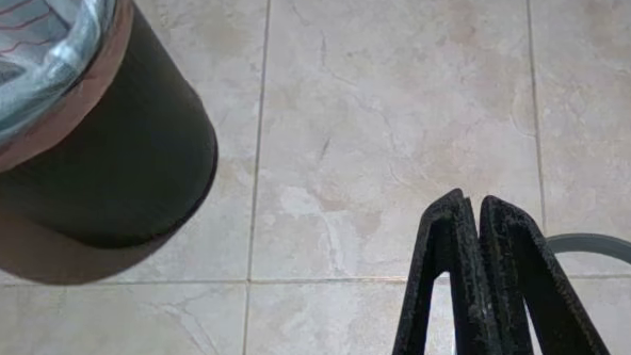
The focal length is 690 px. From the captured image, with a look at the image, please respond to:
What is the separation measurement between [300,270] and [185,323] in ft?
0.413

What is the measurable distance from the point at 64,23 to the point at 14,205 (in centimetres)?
16.9

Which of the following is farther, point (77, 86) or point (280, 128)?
point (280, 128)

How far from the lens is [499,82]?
0.754 metres

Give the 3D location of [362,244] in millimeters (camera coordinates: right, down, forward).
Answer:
(51, 70, 711)

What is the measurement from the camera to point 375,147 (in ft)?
2.459

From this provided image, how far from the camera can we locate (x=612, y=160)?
69.8 cm

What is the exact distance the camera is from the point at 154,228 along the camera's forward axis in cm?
73.7

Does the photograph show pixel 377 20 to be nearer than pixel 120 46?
No

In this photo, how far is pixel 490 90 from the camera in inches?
29.62

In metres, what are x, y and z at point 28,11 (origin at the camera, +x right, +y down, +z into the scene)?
(-0.226, -0.131, 0.607)

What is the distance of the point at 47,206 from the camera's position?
642 mm

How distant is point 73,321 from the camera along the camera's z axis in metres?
0.732

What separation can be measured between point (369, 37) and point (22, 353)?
495 millimetres

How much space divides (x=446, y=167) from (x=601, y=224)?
0.572 feet

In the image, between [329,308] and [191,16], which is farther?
[191,16]

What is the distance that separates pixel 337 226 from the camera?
723 millimetres

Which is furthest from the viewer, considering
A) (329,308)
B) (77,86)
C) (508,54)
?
(508,54)

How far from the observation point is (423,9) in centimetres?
80.3

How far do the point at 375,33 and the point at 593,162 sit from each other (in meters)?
0.286

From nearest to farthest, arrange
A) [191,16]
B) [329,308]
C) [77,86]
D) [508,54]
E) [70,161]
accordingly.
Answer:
1. [77,86]
2. [70,161]
3. [329,308]
4. [508,54]
5. [191,16]

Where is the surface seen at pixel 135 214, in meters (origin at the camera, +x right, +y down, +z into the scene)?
(-0.170, 0.038, 0.698)

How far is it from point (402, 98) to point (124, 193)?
12.06 inches
